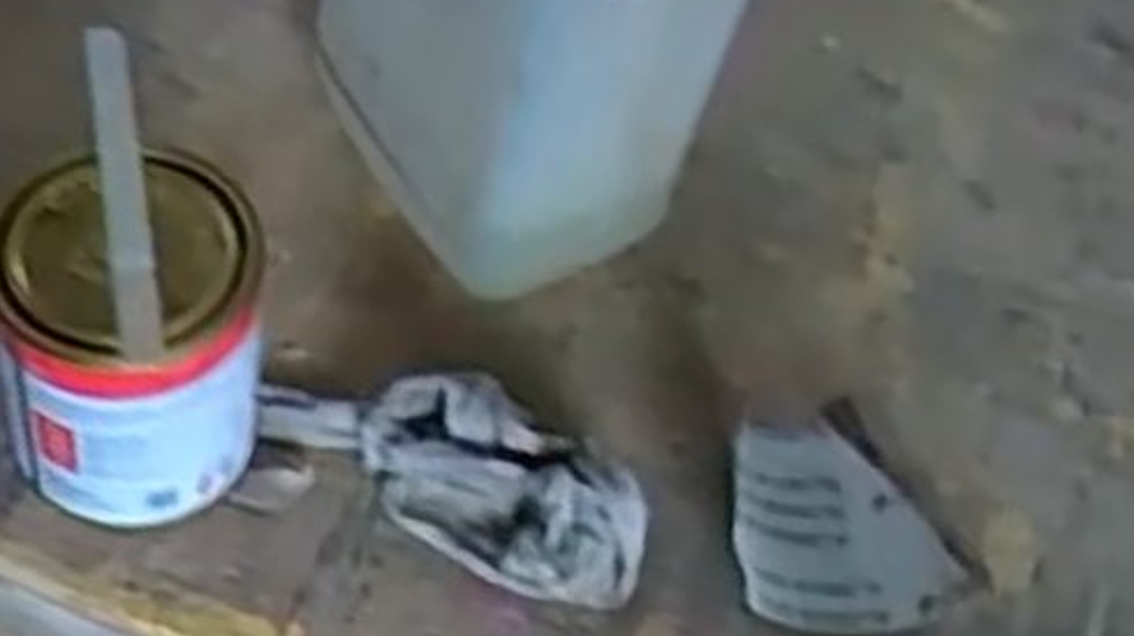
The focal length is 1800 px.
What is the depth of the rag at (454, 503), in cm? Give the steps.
Opposite edges: (264, 388), (614, 612)
Real size ≈ 18.0 cm
Apparent size = sqrt((614 - 264)^2 + (612 - 388)^2) = 416 px
Depth = focal length * real size / apparent size = 1800 * 18.0 / 416 = 77.9 cm
